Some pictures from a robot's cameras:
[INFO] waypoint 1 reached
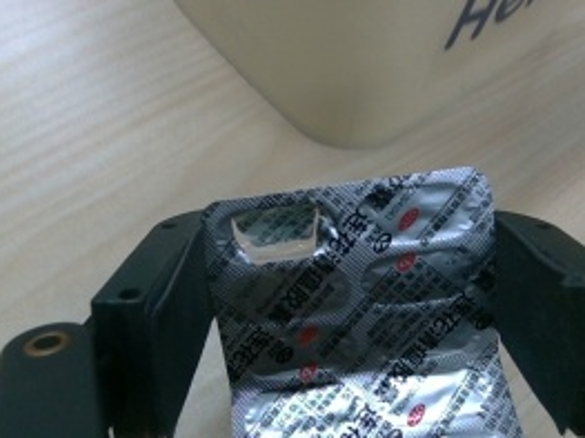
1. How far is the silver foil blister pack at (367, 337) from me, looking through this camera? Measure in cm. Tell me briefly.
9.4 cm.
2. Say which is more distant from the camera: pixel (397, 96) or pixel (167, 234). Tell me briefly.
Pixel (397, 96) is deeper.
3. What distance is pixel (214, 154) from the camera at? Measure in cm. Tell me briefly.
I'd estimate 17.8 cm.
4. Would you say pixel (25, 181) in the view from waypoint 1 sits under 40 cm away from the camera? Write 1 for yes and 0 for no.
1
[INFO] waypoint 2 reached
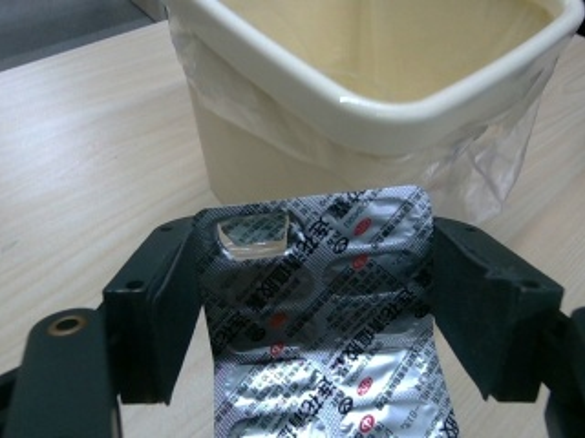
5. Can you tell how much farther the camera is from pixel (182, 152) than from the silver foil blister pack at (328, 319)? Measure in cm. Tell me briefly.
22.0 cm behind.
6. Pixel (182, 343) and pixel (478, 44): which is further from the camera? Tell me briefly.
Pixel (478, 44).
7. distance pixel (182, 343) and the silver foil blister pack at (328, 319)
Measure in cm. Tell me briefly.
Straight line: 3.5 cm.
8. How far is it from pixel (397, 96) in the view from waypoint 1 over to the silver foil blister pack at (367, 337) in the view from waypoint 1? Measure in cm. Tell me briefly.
Around 9.3 cm.
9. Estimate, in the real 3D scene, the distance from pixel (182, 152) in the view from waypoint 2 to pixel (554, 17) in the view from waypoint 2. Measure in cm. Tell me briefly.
My estimate is 25.2 cm.
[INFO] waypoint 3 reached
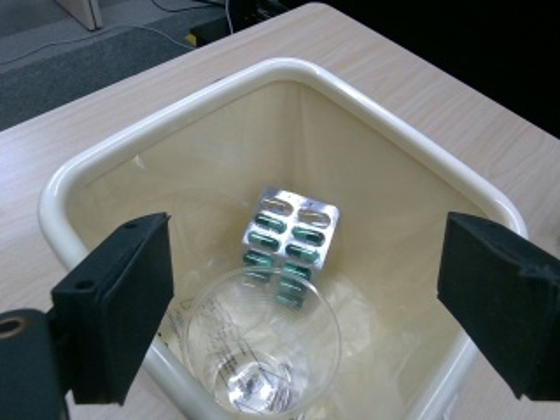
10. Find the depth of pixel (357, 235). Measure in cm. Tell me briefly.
Somewhere near 25.4 cm.
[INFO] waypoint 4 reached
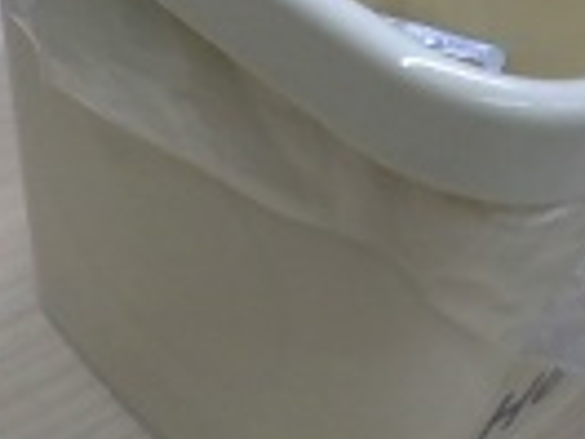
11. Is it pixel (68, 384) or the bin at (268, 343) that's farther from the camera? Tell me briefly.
The more distant is pixel (68, 384).
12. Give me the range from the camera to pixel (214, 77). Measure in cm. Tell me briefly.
I'd say 16.5 cm.
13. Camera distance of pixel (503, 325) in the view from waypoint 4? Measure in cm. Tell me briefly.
About 16.6 cm from the camera.
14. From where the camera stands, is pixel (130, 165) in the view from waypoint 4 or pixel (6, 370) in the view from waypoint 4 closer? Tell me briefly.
Pixel (130, 165) in the view from waypoint 4 sits closer.
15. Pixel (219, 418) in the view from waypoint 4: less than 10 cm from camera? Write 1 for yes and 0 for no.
0
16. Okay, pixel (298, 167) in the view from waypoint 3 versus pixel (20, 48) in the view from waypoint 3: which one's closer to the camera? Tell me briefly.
That would be pixel (298, 167) in the view from waypoint 3.
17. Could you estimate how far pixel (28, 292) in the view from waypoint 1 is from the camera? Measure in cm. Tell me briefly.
About 15.1 cm.
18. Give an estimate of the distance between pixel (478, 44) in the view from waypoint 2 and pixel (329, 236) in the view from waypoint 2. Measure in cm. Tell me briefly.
Just about 20.1 cm.
